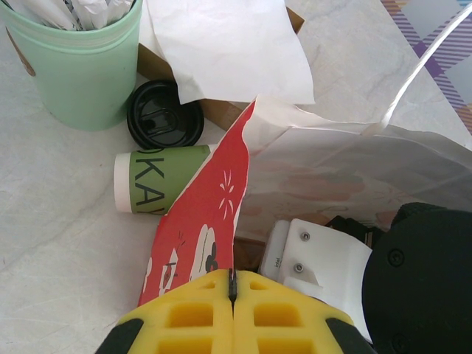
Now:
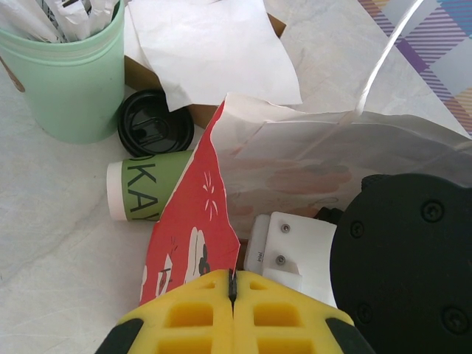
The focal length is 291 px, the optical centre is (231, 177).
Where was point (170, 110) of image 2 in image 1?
[181, 103]
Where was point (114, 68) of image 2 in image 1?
[128, 58]
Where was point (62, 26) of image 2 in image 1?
[79, 15]
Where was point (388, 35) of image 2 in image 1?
[406, 36]
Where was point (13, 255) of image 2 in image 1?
[17, 240]
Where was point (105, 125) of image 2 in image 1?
[114, 113]
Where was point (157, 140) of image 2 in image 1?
[165, 132]
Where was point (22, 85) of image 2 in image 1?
[33, 70]
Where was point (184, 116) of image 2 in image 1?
[195, 110]
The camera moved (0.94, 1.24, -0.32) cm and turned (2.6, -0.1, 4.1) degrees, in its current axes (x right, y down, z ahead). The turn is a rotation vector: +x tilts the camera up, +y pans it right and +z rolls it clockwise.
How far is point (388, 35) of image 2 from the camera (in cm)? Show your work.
Same point in image 1: (406, 36)
Lens distortion: small
With the camera's turn undone = (406, 36) rotated by (-2.6, 0.1, -4.1) degrees = (393, 40)
Disparity in x = 393 - 388 = 5 px, too small to triangulate
Estimated depth ~ 67.0 cm
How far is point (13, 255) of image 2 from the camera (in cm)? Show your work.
Same point in image 1: (17, 240)
Lens distortion: small
With the camera's turn undone = (17, 240) rotated by (-2.6, 0.1, -4.1) degrees = (21, 269)
Disparity in y = 269 - 255 = 14 px
Pixels from centre = 269 - 177 = 92 px
Depth = (focal length * move down - pixels from centre * move ahead) / disparity = (291 * 1.24 - 92 * (-0.32)) / 14 = (360.84 - (-29.44)) / 14 = 390.28 / 14 = 27.9 cm
